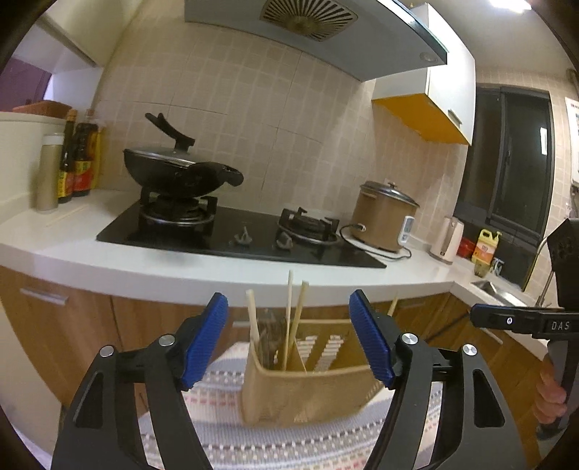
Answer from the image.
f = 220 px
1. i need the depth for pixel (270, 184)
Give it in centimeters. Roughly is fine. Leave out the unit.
92
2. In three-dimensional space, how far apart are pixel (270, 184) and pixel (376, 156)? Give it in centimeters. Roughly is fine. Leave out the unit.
61
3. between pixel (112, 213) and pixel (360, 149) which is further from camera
pixel (360, 149)
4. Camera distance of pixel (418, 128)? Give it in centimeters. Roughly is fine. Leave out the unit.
105
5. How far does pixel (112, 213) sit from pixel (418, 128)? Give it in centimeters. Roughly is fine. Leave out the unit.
149
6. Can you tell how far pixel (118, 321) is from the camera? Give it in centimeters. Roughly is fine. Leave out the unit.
30
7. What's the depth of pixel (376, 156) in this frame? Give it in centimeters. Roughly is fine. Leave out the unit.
107
